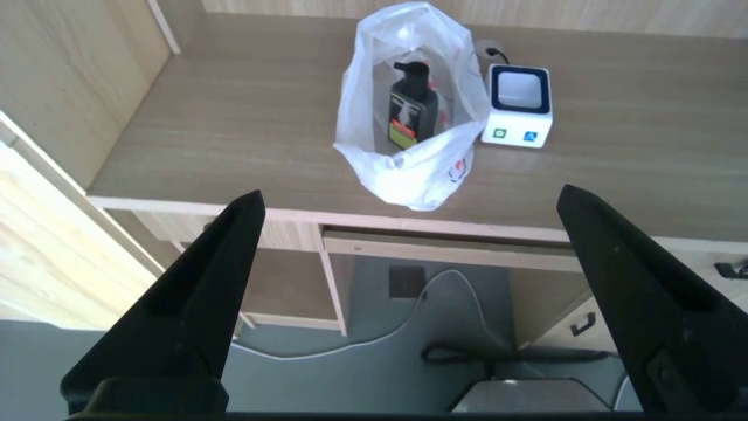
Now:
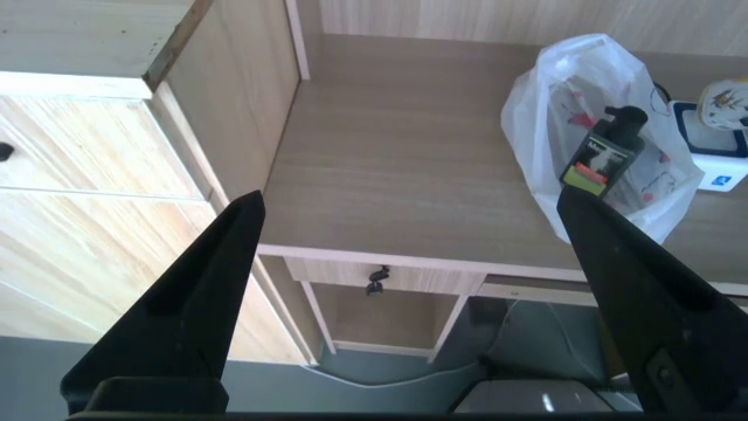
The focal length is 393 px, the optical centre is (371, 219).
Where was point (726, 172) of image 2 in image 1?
[530, 127]
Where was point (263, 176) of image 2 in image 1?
[111, 136]
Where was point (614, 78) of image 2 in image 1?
[444, 45]
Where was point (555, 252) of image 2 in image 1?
[364, 201]
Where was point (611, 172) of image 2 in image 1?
[415, 126]
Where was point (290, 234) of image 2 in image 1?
[125, 187]
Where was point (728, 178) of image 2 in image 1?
[535, 134]
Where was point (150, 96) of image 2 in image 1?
out of view
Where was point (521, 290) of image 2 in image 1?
[361, 243]
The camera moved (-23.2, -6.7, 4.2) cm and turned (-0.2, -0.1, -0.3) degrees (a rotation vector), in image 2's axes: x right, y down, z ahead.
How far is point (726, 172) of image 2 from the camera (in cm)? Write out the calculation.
Match in image 1: (530, 127)
Lens distortion: small
Without the rotation = (530, 127) rotated by (0.2, 0.1, 0.3) degrees = (531, 126)
Parallax in x = 531 - 726 = -195 px
Pixels from centre = 531 - 371 = 160 px
Depth = (focal length * move right - pixels from centre * move ahead) / parallax = (393 * (-23.2) - 160 * 4.2) / (-195) = (-9117.6 - 672) / (-195) = -9789.6 / (-195) = 50.2 cm
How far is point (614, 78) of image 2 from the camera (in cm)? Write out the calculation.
Match in image 1: (444, 45)
Lens distortion: small
Without the rotation = (444, 45) rotated by (0.2, 0.1, 0.3) degrees = (446, 44)
Parallax in x = 446 - 614 = -168 px
Pixels from centre = 446 - 371 = 75 px
Depth = (focal length * move right - pixels from centre * move ahead) / parallax = (393 * (-23.2) - 75 * 4.2) / (-168) = (-9117.6 - 315) / (-168) = -9432.6 / (-168) = 56.1 cm
